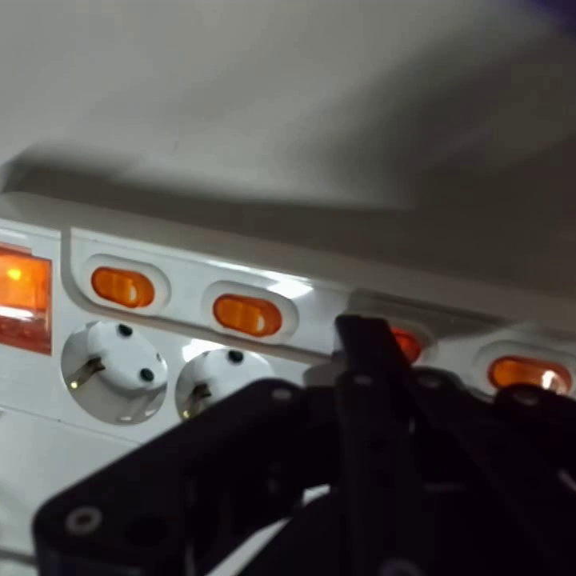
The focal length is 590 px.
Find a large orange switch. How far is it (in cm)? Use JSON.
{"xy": [11, 291], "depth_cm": 19.9}
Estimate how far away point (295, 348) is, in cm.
18.5
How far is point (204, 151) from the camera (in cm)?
20.7
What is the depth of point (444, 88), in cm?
18.3
